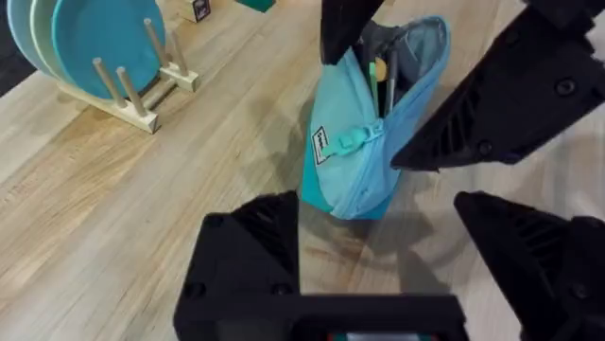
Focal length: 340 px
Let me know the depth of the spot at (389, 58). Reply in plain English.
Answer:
The distance from the camera to the spot at (389, 58) is 0.379 m.
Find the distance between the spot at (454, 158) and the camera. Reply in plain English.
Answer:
The z-distance from the camera to the spot at (454, 158) is 0.170 m.
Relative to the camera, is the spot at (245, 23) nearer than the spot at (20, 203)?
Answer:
No.
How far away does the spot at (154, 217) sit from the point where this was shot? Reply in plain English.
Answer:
The distance between the lens and the spot at (154, 217) is 0.304 m.
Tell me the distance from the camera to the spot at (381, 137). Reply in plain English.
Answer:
Along the camera's viewing axis, the spot at (381, 137) is 0.248 m out.
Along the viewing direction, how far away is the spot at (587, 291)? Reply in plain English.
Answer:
The spot at (587, 291) sits 0.123 m from the camera.
